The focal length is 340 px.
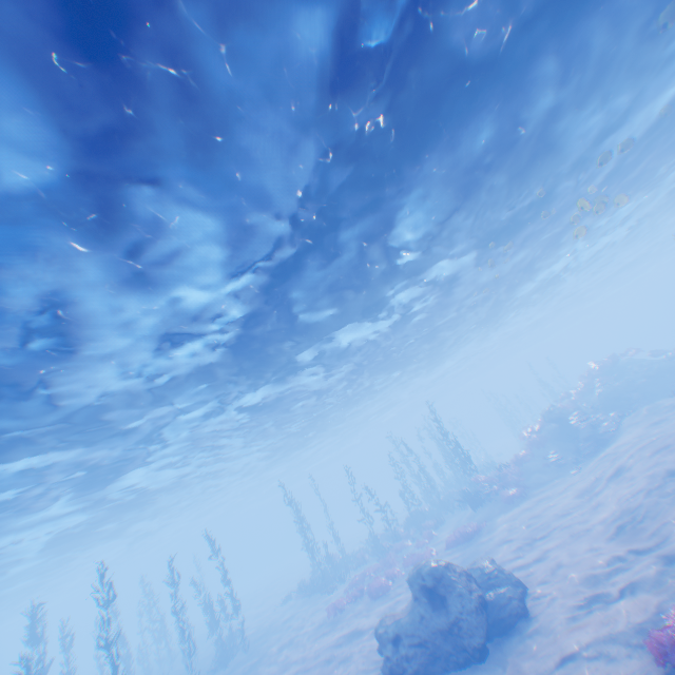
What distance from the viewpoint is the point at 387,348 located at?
25.6 m

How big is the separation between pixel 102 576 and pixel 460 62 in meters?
24.6

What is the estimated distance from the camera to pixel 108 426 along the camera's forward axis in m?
15.3

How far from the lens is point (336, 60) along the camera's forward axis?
272 inches

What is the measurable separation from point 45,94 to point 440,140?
9315 mm

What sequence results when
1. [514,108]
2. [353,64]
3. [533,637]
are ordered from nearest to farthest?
[353,64], [533,637], [514,108]

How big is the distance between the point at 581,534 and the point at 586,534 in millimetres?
272

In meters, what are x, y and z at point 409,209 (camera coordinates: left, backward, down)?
(-2.63, -12.30, -4.67)

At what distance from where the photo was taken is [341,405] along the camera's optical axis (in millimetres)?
34812

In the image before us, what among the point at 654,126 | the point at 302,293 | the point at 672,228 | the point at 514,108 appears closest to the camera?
the point at 514,108

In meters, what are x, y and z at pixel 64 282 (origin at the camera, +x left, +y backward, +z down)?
(6.65, -8.23, -1.35)

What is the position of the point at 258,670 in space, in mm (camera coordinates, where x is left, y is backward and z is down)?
(4045, -17375, 17131)

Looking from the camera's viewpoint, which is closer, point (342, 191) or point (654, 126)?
point (342, 191)

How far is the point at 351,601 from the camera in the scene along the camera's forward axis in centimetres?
1942

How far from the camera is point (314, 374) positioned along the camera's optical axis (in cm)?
2281

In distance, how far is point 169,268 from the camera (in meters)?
9.38

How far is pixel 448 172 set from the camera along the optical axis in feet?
38.0

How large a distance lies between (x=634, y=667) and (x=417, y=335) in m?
20.9

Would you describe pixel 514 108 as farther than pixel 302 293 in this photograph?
No

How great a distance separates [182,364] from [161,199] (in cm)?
790

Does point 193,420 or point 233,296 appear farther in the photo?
point 193,420

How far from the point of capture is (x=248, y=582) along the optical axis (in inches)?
2320

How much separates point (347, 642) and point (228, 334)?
14473 mm
